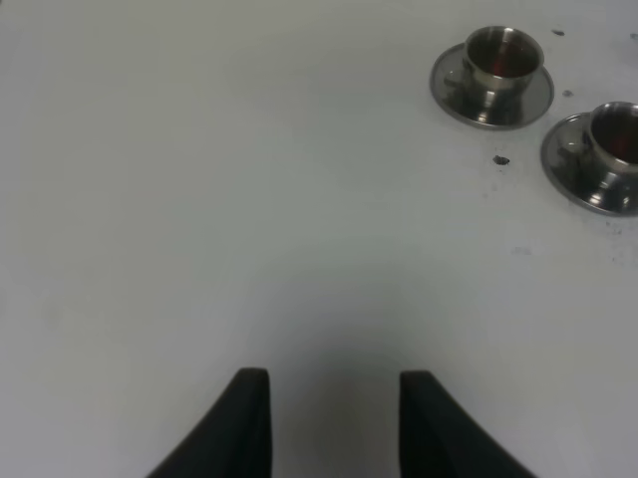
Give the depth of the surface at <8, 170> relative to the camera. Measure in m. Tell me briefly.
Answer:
The surface at <8, 170> appears at a camera distance of 0.440 m.
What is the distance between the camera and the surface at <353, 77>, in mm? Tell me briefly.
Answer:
From the viewpoint of this photo, the surface at <353, 77> is 506 mm away.
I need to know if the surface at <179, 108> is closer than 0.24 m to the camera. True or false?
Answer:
False
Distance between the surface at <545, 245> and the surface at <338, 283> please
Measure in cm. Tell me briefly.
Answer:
The Euclidean distance from the surface at <545, 245> to the surface at <338, 283> measures 15.1 cm.
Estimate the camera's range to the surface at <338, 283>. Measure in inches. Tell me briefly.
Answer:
The surface at <338, 283> appears at a camera distance of 16.0 in.
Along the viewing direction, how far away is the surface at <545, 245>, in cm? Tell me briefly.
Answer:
The distance from the camera to the surface at <545, 245> is 43.0 cm.
